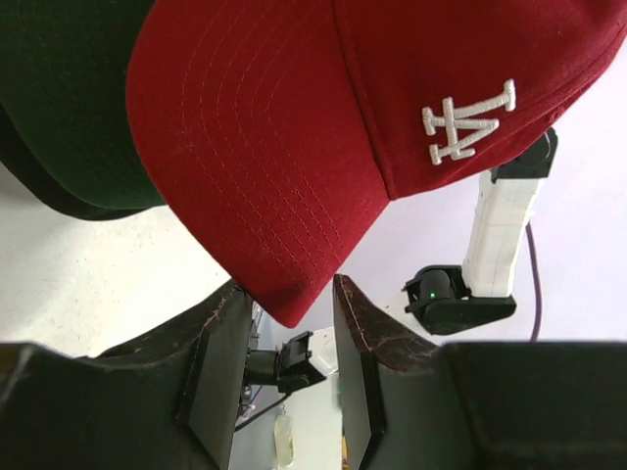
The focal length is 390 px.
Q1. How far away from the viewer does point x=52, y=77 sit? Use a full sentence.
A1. The range from the camera to point x=52, y=77 is 147 mm.

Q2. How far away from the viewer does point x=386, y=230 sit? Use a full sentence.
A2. The range from the camera to point x=386, y=230 is 873 mm.

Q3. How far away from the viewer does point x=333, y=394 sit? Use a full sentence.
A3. The range from the camera to point x=333, y=394 is 1015 mm.

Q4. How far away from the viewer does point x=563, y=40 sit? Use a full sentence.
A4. The range from the camera to point x=563, y=40 is 122 mm.

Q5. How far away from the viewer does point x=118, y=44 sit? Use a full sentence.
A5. The range from the camera to point x=118, y=44 is 145 mm.

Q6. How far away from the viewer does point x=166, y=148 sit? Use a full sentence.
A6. The range from the camera to point x=166, y=148 is 114 mm.

